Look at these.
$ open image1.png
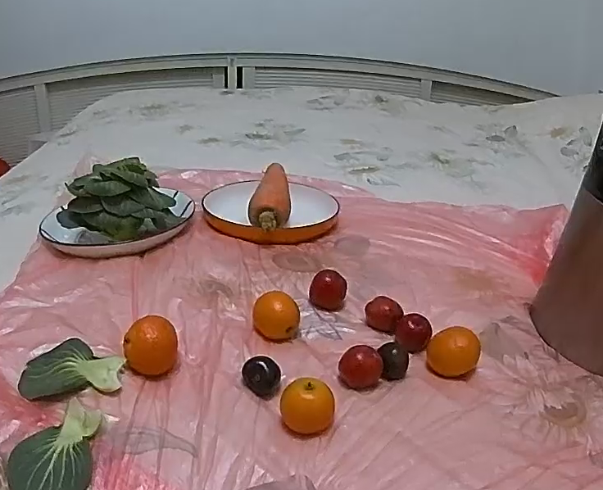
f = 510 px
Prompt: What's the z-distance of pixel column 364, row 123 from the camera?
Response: 1210 mm

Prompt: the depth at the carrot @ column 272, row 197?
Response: 590 mm

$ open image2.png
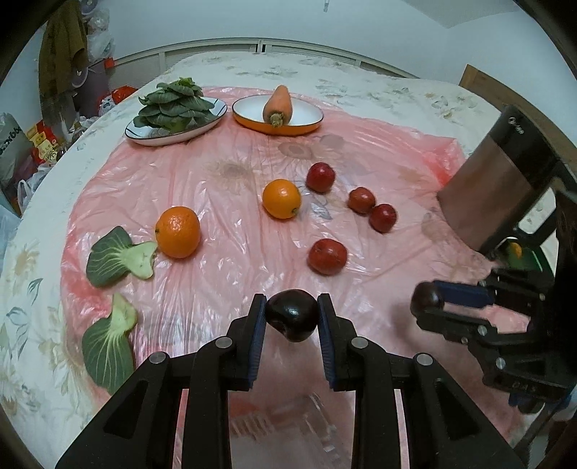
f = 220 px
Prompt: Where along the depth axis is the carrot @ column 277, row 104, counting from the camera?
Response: 307 mm

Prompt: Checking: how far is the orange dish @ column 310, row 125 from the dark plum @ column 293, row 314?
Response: 329 mm

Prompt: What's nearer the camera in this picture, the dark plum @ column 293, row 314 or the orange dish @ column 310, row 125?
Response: the dark plum

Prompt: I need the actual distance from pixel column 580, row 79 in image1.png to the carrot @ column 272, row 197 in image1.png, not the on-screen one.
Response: 2228 mm

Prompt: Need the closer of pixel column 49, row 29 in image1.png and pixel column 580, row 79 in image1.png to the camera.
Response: pixel column 49, row 29 in image1.png

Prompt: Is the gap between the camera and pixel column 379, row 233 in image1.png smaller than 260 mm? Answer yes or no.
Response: no

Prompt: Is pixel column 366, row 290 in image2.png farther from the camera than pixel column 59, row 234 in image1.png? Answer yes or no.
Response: no

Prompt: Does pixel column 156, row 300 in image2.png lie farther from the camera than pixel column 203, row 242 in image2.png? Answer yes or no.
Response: no

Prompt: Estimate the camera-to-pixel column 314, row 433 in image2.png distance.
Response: 117 mm

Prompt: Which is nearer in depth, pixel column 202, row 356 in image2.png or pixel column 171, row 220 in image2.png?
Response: pixel column 202, row 356 in image2.png

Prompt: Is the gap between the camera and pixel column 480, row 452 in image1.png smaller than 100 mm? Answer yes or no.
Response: no

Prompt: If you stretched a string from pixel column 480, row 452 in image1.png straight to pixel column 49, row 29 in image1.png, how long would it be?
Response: 2148 mm

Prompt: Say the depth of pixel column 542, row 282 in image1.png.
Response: 513 mm

